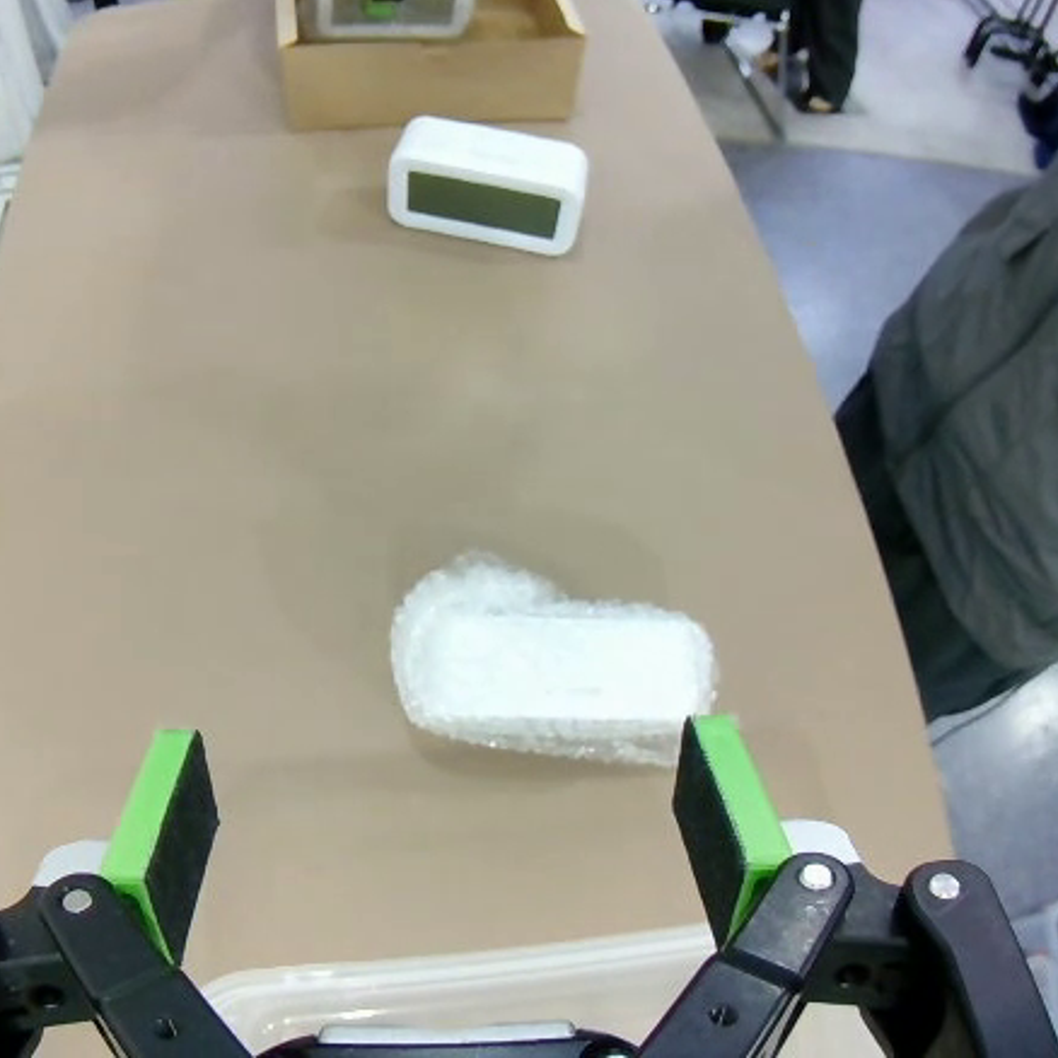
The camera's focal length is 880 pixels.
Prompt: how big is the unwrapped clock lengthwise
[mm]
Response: ~135 millimeters

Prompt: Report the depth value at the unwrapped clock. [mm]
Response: ~574 millimeters

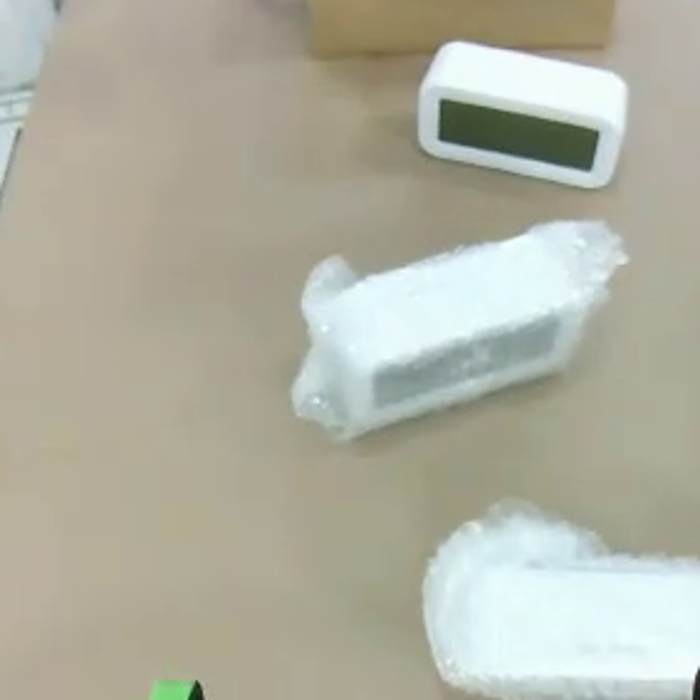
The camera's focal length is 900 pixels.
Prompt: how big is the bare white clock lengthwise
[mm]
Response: ~138 millimeters

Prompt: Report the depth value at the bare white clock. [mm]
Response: ~558 millimeters

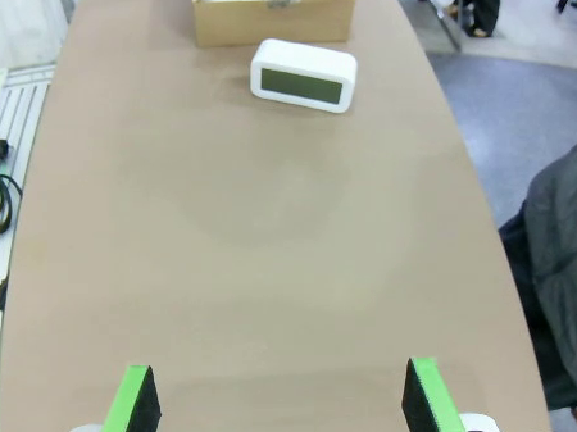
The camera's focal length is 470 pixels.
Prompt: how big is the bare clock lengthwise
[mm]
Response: ~135 millimeters

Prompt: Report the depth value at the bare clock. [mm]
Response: ~575 millimeters

